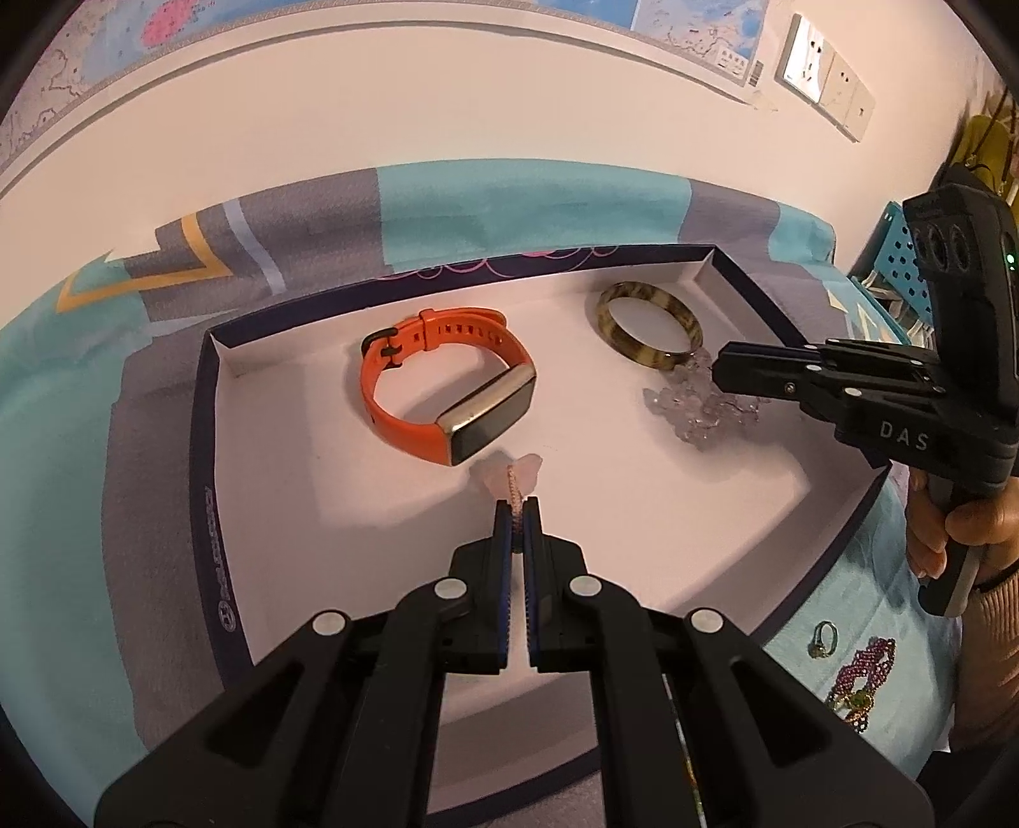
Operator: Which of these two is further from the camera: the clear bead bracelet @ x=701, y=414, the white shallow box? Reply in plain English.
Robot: The clear bead bracelet, by depth.
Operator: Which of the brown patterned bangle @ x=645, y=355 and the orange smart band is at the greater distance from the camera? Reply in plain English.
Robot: The brown patterned bangle is further.
